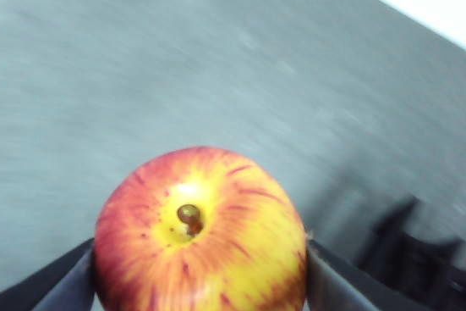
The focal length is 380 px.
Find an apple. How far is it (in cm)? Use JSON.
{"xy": [200, 257], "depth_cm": 10.3}
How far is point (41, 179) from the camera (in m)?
0.42
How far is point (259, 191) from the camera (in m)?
0.12
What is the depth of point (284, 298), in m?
0.10
